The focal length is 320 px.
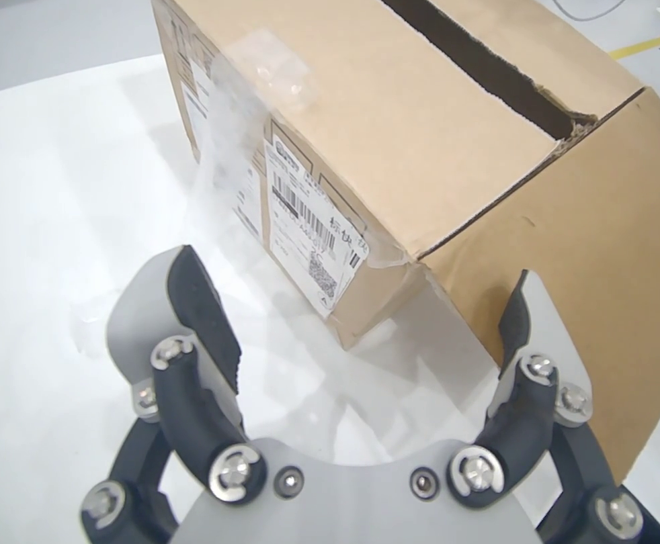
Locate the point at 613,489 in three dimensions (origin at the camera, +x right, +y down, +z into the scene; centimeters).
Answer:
(5.9, 4.6, 6.0)

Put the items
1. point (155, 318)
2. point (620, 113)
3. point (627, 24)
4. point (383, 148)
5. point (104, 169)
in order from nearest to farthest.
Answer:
1. point (155, 318)
2. point (383, 148)
3. point (620, 113)
4. point (104, 169)
5. point (627, 24)

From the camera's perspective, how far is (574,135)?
181mm

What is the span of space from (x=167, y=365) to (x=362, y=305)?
0.121m

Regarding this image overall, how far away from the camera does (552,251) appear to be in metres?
0.136

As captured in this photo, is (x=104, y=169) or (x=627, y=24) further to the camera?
(x=627, y=24)

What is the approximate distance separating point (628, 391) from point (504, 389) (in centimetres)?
9.5

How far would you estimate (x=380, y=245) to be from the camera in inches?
5.41

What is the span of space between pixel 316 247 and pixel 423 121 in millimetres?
88

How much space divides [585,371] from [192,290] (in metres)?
0.117

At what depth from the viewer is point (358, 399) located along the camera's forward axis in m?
0.243

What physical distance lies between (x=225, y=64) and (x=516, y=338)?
17.5 centimetres

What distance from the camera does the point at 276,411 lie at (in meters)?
0.233

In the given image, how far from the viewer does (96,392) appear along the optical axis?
0.225 m

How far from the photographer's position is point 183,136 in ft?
1.078

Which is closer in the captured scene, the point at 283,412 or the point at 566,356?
the point at 566,356

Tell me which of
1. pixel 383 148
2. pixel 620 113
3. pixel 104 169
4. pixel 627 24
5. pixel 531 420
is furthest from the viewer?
pixel 627 24

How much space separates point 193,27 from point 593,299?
23.9cm

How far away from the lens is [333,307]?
0.222m

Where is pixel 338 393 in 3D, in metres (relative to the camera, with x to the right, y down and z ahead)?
(0.007, 0.091, 0.243)

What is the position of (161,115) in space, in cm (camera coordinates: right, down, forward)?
(-17.7, -16.4, 33.6)

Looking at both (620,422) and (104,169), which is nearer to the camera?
(620,422)

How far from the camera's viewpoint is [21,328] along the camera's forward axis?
234mm
